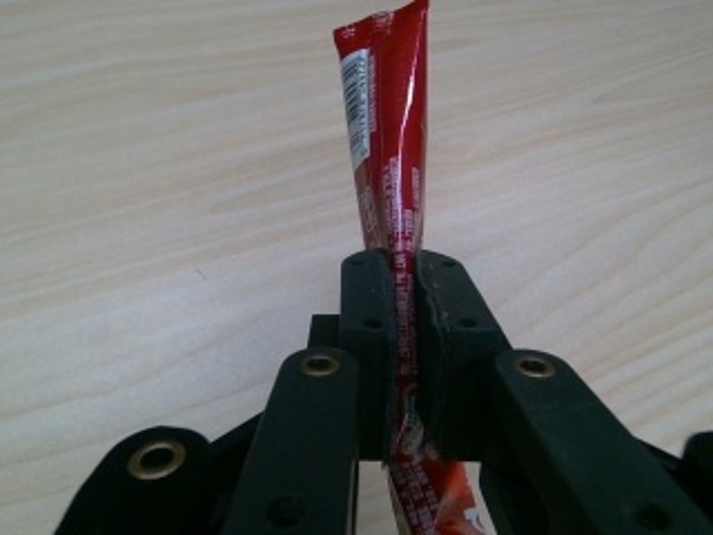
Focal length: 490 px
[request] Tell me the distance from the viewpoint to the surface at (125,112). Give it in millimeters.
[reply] Around 206 millimeters.
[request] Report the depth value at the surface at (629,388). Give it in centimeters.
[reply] Around 15.4 centimeters.
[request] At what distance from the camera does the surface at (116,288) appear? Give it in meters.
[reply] Around 0.165 meters.
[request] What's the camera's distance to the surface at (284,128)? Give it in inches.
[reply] Around 8.1 inches.
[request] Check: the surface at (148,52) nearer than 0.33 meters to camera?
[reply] Yes.
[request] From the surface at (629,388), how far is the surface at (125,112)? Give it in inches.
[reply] Around 8.7 inches.
